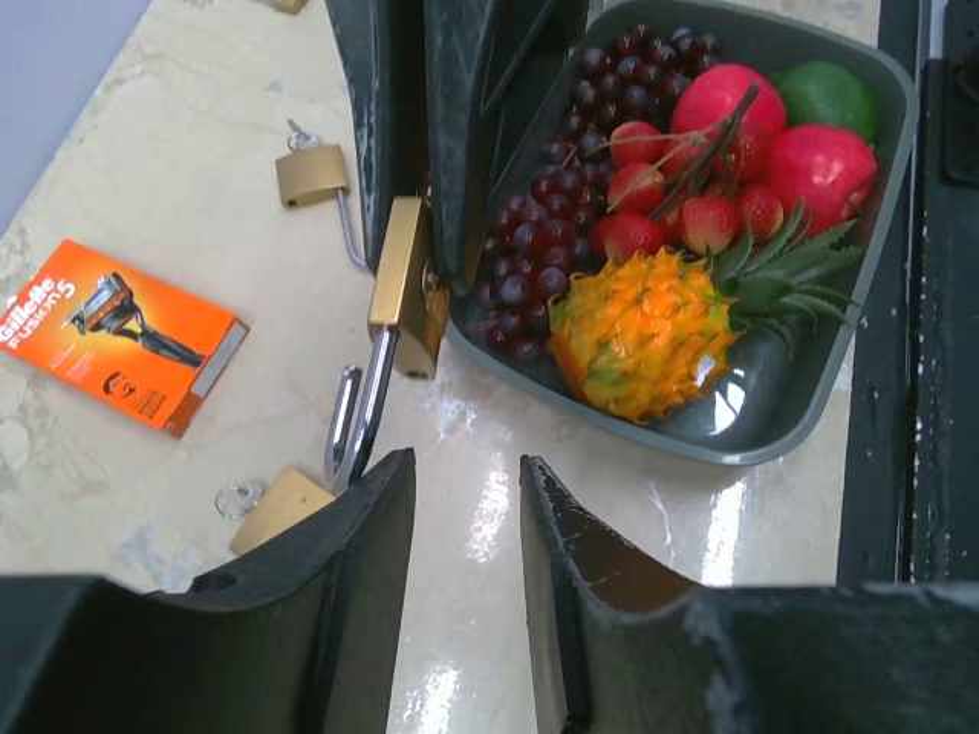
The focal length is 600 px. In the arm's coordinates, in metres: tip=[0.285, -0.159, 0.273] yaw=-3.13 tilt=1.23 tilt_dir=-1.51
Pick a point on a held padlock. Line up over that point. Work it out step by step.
Held padlock: at (401, 282)
Where the gripper would land: (533, 559)
Error right in the picture ≈ -0.009 m
Error up in the picture ≈ 0.032 m
Picture right, in the arm's axes = (cos(yaw), sin(yaw)) = (cos(-3.13), sin(-3.13)) = (-1.000, -0.012)
Picture up, in the arm's axes = (-sin(yaw), cos(yaw)) = (0.012, -1.000)
Move = error right · picture right + error up · picture up = -0.009 · (-1.000, -0.012) + 0.032 · (0.012, -1.000) = (0.009, -0.032) m
Goal = tip + move = (0.285, -0.159) + (0.009, -0.032) = (0.294, -0.191) m
Distance to move = √(0.009² + (-0.032)²) = 0.033 m
Lined up to begin with (within 0.02 m)? 0.033 ≥ 0.02, so no
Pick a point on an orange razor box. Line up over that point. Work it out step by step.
Orange razor box: at (124, 352)
Where the gripper would land: (533, 559)
Error right in the picture ≈ -0.298 m
Error up in the picture ≈ 0.146 m
Picture right, in the arm's axes = (cos(yaw), sin(yaw)) = (cos(-3.13), sin(-3.13)) = (-1.000, -0.012)
Picture up, in the arm's axes = (-sin(yaw), cos(yaw)) = (0.012, -1.000)
Move = error right · picture right + error up · picture up = -0.298 · (-1.000, -0.012) + 0.146 · (0.012, -1.000) = (0.300, -0.142) m
Goal = tip + move = (0.285, -0.159) + (0.300, -0.142) = (0.585, -0.301) m
Distance to move = √(0.300² + (-0.142)²) = 0.332 m
Lined up to begin with (within 0.02 m)? 0.332 ≥ 0.02, so no
